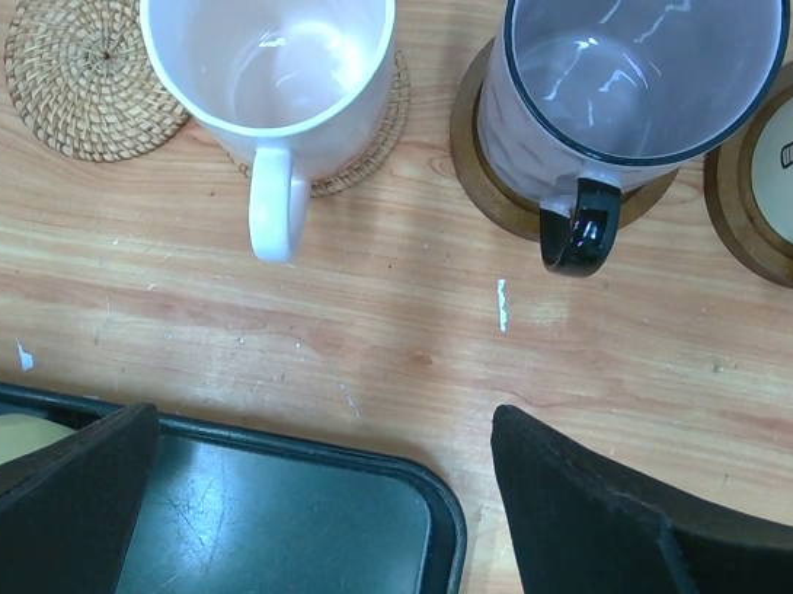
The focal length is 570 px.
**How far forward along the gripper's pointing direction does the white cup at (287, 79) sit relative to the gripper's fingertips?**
19.9cm

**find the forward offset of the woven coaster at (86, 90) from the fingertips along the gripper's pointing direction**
20.5cm

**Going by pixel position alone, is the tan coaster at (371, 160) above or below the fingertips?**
Above

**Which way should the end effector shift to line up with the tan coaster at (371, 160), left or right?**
Right

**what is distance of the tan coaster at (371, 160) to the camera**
27.8cm

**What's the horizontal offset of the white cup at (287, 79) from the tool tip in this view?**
Left by 2.3cm

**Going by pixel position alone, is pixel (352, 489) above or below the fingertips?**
Below

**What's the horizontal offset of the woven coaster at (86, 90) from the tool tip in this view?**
Left by 12.8cm

